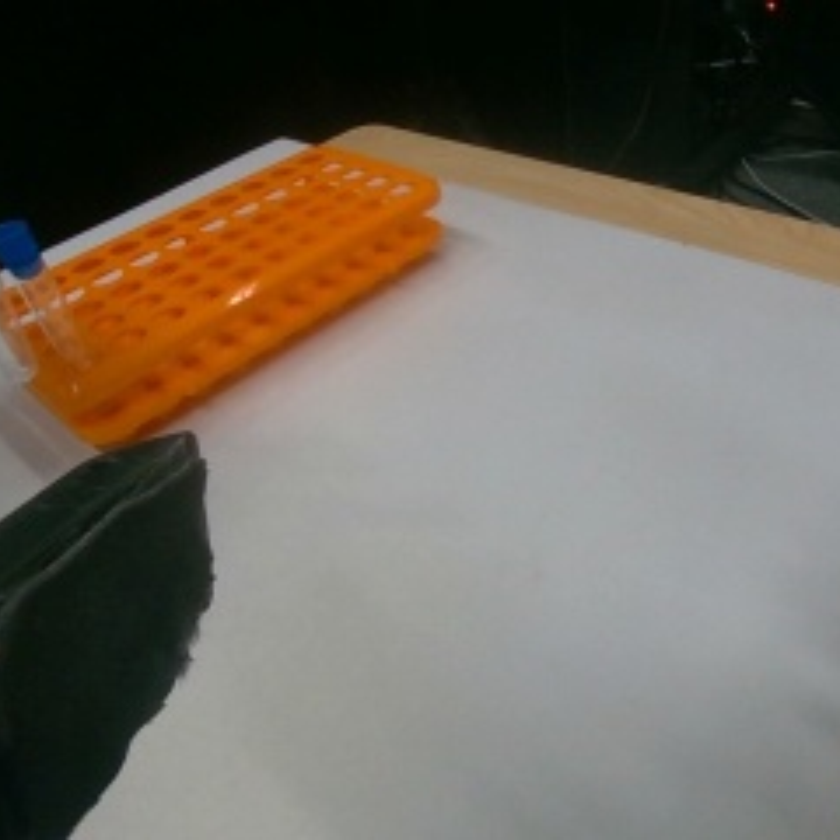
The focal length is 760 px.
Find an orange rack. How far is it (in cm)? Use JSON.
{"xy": [225, 278], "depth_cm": 39.3}
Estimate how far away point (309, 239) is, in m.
0.419
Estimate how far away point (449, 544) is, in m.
0.306
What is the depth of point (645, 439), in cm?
33.8
